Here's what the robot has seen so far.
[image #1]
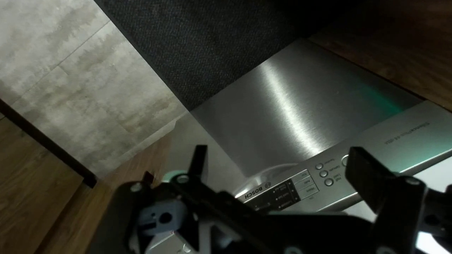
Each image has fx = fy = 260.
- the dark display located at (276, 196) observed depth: 40.8 cm
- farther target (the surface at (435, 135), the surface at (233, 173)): The surface at (233, 173)
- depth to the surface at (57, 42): 101.3 cm
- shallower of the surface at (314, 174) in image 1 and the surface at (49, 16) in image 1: The surface at (314, 174) in image 1
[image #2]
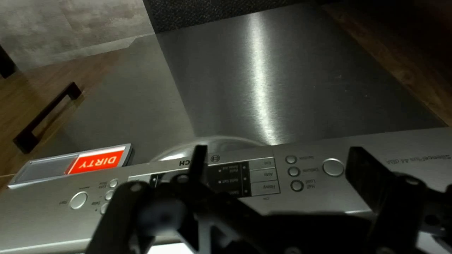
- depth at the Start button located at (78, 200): 31.3 cm
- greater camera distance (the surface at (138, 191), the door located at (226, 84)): The door located at (226, 84)
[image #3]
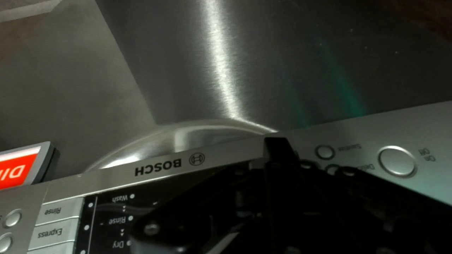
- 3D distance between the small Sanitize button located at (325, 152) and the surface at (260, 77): 12.5 cm
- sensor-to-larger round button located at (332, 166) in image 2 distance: 27.5 cm
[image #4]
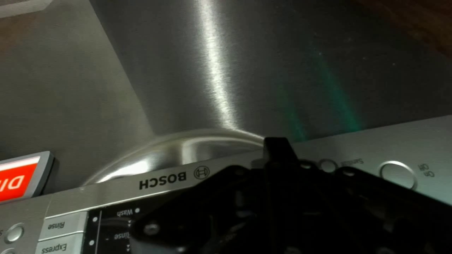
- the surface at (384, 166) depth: 17.8 cm
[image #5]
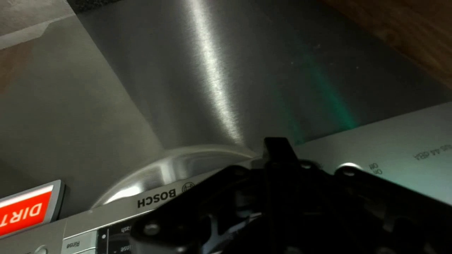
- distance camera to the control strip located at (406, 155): 20.8 cm
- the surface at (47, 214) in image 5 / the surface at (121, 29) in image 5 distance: 43.3 cm
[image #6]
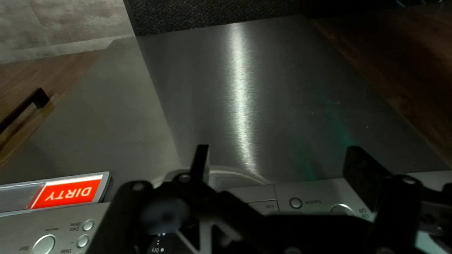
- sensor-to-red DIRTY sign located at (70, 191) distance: 32.0 cm
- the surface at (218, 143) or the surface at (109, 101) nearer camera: The surface at (218, 143)
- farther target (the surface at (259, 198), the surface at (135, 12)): The surface at (135, 12)
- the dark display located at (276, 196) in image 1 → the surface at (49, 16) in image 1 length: 107.0 cm
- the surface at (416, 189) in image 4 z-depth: 16.7 cm
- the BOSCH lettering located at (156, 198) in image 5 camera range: 22.1 cm
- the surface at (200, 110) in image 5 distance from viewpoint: 31.3 cm
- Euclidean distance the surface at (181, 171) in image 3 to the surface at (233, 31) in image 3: 25.5 cm
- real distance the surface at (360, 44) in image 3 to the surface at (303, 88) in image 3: 10.6 cm
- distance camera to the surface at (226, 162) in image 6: 33.6 cm
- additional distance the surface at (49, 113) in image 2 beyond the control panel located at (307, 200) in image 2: 33.5 cm
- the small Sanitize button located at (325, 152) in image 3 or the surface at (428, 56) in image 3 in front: The small Sanitize button located at (325, 152) in image 3
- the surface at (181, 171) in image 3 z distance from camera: 18.1 cm
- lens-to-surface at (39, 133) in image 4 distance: 26.7 cm
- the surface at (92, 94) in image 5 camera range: 39.2 cm
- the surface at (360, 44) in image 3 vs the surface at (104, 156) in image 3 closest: The surface at (104, 156) in image 3
